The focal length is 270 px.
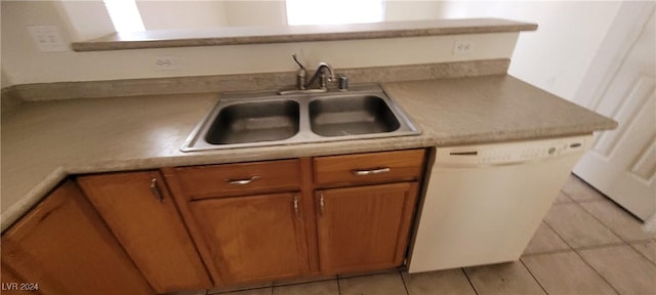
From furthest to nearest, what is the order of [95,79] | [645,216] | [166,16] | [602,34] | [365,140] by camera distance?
[166,16] > [602,34] > [645,216] > [95,79] > [365,140]

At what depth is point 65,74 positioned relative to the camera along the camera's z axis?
1.28 meters

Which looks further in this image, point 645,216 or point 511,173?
point 645,216

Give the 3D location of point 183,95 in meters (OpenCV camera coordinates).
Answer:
(-0.72, -0.26, 1.32)

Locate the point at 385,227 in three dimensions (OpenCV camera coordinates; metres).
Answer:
(0.26, 0.36, 1.18)

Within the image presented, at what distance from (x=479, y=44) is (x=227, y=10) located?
441cm

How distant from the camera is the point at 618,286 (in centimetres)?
139

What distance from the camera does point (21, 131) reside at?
1.04 metres

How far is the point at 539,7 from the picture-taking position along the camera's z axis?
2553 millimetres

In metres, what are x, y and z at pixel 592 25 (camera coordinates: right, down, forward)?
(2.06, -0.95, 2.06)

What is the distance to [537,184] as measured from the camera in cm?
110

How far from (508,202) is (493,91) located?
0.53 metres

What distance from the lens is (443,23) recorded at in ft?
4.83

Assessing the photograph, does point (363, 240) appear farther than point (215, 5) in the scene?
No

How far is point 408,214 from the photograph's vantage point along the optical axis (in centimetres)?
115

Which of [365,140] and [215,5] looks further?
[215,5]

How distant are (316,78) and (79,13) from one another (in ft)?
3.61

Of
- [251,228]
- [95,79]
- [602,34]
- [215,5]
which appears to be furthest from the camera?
[215,5]

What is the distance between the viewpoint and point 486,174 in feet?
3.40

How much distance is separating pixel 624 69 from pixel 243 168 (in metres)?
2.40

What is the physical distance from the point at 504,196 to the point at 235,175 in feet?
3.57

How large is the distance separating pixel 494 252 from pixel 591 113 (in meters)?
0.76

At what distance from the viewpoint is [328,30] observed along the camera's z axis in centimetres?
134
